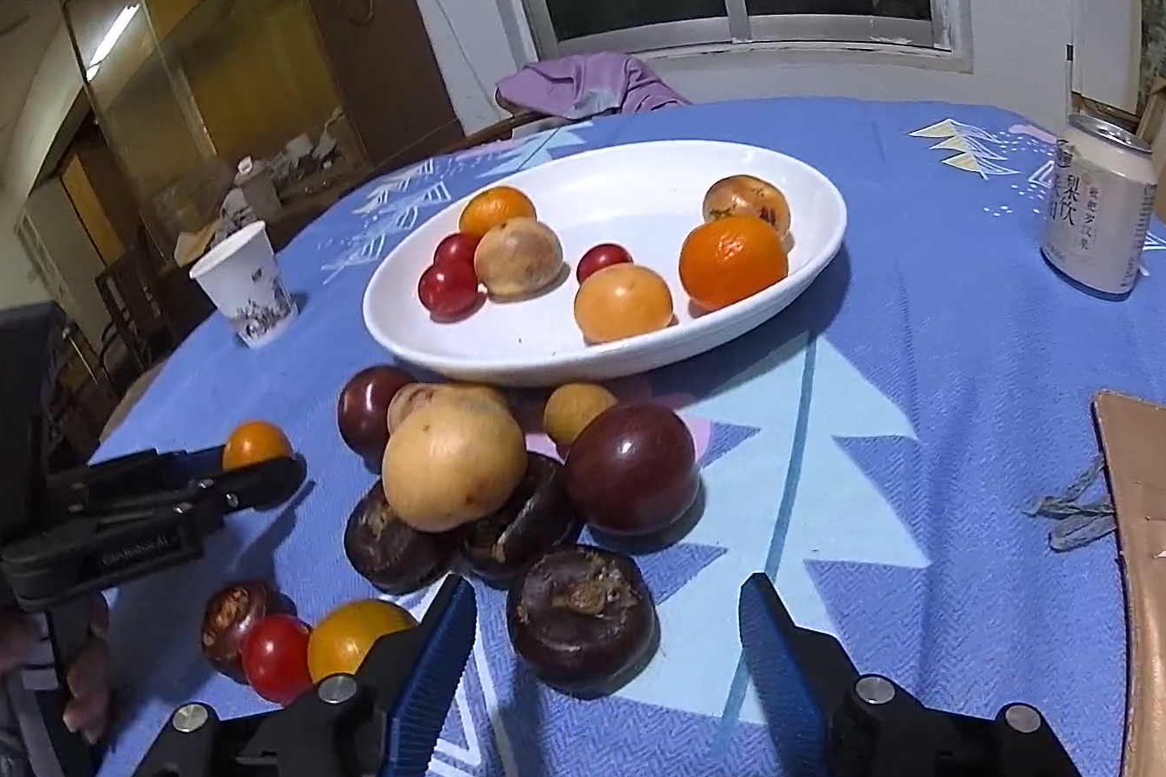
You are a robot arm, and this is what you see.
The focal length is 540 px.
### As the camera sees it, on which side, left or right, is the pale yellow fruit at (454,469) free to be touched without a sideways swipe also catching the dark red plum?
left

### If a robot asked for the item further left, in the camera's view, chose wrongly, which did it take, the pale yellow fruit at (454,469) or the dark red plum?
the dark red plum

